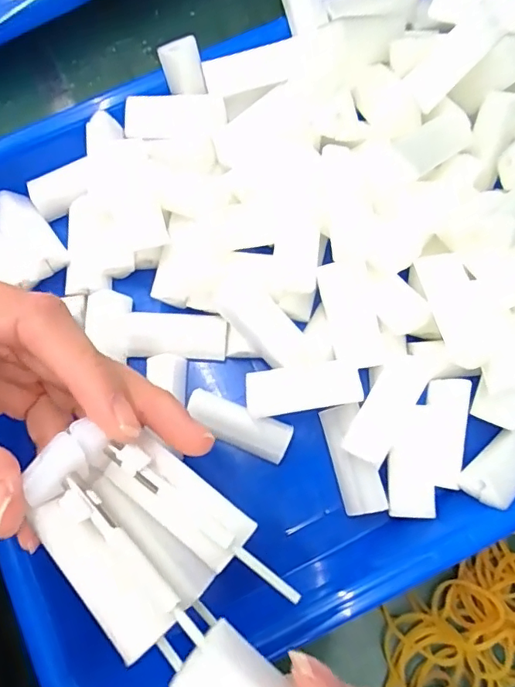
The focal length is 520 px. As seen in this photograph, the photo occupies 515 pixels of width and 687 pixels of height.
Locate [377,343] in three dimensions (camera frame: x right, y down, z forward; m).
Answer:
(0.050, 0.000, 0.215)

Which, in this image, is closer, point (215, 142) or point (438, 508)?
point (438, 508)

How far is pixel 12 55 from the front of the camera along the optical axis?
11.25 inches

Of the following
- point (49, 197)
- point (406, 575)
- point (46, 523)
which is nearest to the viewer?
point (46, 523)

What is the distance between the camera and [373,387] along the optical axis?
0.700ft

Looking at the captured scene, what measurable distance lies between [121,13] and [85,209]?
138 millimetres

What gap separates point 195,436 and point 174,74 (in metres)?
0.169

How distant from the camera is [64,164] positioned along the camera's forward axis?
250 mm

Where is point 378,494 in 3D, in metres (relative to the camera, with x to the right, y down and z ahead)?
(0.050, 0.062, 0.212)

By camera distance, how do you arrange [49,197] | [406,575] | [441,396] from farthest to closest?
[49,197] > [441,396] > [406,575]

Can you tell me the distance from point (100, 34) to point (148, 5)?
0.105ft

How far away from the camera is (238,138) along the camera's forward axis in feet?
0.752

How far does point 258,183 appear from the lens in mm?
227

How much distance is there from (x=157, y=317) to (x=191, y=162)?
72 millimetres

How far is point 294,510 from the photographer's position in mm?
223

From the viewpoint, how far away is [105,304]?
0.234 metres

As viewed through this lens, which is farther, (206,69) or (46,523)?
(206,69)

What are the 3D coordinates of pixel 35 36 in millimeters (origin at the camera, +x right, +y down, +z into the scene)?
(-124, -171, 288)

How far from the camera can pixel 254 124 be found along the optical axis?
0.227 m

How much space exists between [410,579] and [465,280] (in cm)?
11.7

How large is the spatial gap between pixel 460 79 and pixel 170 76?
0.128 m

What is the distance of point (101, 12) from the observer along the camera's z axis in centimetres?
29.5

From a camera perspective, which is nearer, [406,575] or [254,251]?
[406,575]
